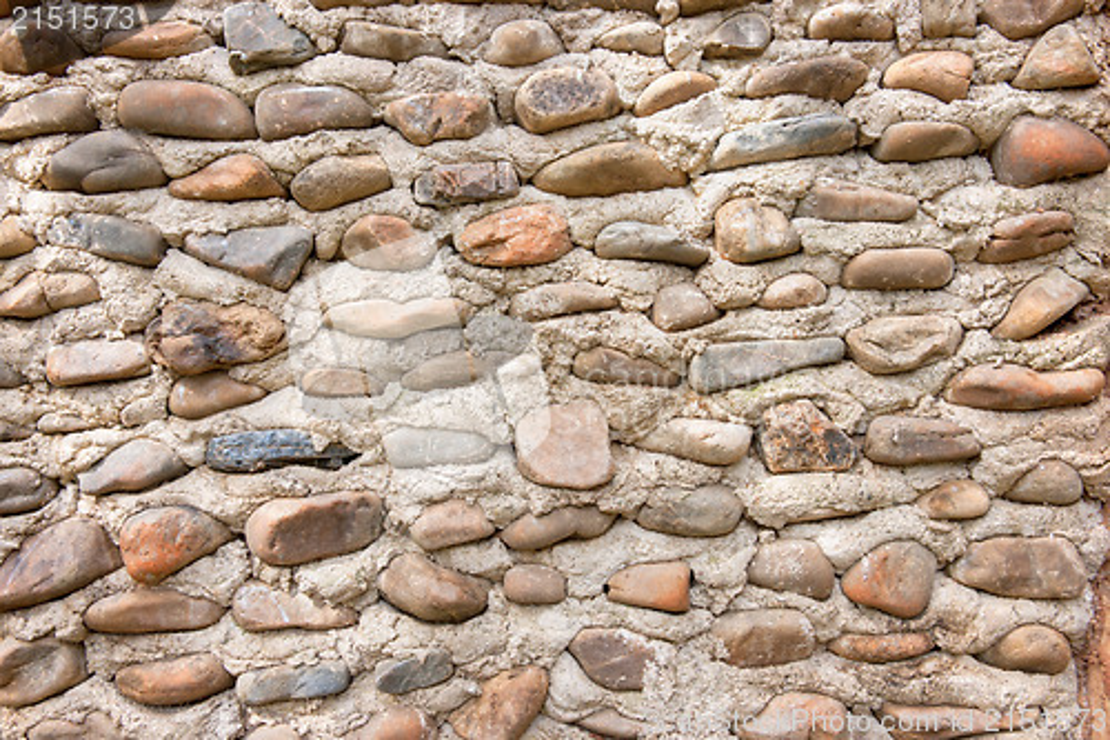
wondering how long the smooth worn stone at pixel <758, 361> is
[cm] Round it. Don't use digits.
fifteen centimetres

how far away is the smooth worn stone at pixel <758, 361> from the camera in this shot
[cm] Round it. Don't use digits.
eighty-two centimetres

